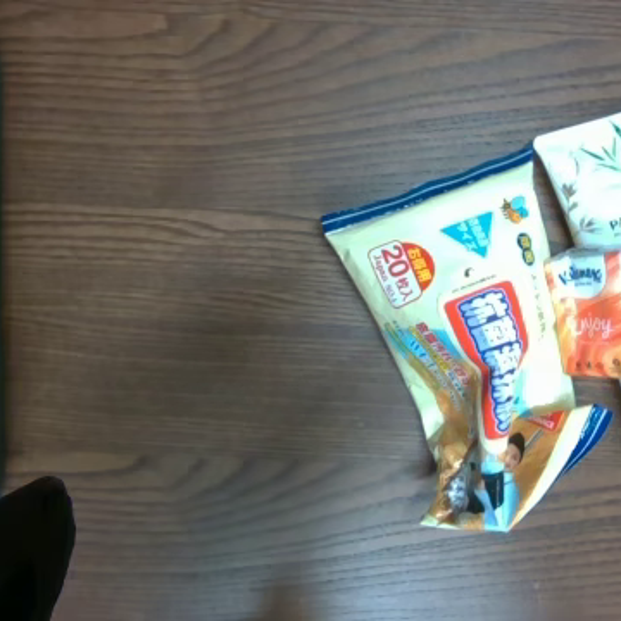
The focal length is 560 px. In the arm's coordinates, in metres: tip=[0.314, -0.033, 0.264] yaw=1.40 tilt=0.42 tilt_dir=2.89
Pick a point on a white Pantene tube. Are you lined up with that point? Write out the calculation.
White Pantene tube: pixel (601, 156)
Going straight down, the gripper lands at: (338, 348)
Error right in the image ≈ 0.161 m
Error up in the image ≈ 0.122 m
Image right, in the arm's axes = (cos(yaw), sin(yaw)) = (cos(1.40), sin(1.40)) = (0.170, 0.985)
Image up, in the arm's axes = (-sin(yaw), cos(yaw)) = (-0.985, 0.170)
Move = error right · image right + error up · image up = 0.161 · (0.170, 0.985) + 0.122 · (-0.985, 0.170) = (-0.093, 0.179) m
Target = tip + move = (0.314, -0.033) + (-0.093, 0.179) = (0.221, 0.146) m
Distance to move = √((-0.093)² + 0.179²) = 0.202 m
Lined up (within 0.02 m)? 0.202 ≥ 0.02, so no
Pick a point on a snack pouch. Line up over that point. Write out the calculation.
Snack pouch: pixel (444, 247)
Going straight down, the gripper lands at: (338, 348)
Error right in the image ≈ 0.060 m
Error up in the image ≈ 0.063 m
Image right, in the arm's axes = (cos(yaw), sin(yaw)) = (cos(1.40), sin(1.40)) = (0.170, 0.985)
Image up, in the arm's axes = (-sin(yaw), cos(yaw)) = (-0.985, 0.170)
Move = error right · image right + error up · image up = 0.060 · (0.170, 0.985) + 0.063 · (-0.985, 0.170) = (-0.052, 0.070) m
Target = tip + move = (0.314, -0.033) + (-0.052, 0.070) = (0.262, 0.037) m
Distance to move = √((-0.052)² + 0.070²) = 0.087 m
Lined up to begin with (within 0.02 m)? 0.087 ≥ 0.02, so no
